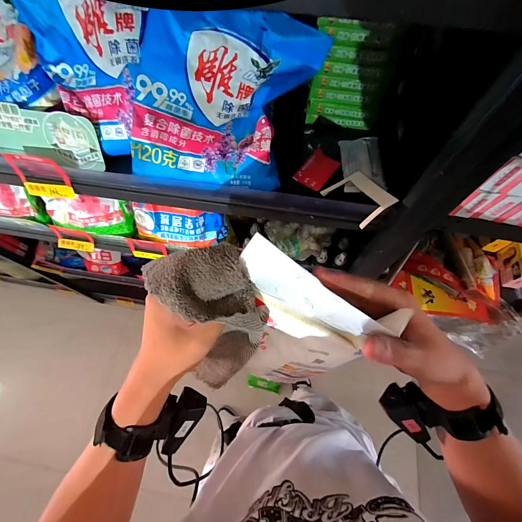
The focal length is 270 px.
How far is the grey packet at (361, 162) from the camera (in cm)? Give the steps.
Edge pixels: (353, 139), (360, 192)
Actual span ≈ 9.6 cm
Apparent span = √((360 - 353)² + (192 - 139)²) = 53 px
Depth = focal length · actual span / apparent span = 270 · 9.6 / 53 = 48.9 cm
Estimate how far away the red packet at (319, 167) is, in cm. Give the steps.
Edge pixels: (328, 156), (304, 185)
Actual span ≈ 6.9 cm
Apparent span = √((328 - 304)² + (185 - 156)²) = 38 px
Depth = focal length · actual span / apparent span = 270 · 6.9 / 38 = 49.0 cm
